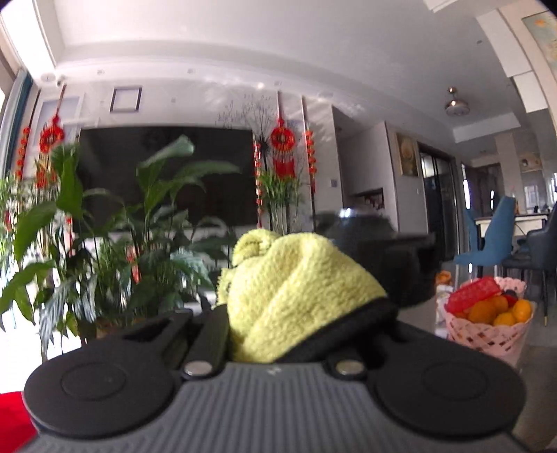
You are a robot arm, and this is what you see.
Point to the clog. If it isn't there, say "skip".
skip
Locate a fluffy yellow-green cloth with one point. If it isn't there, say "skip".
x=296, y=289
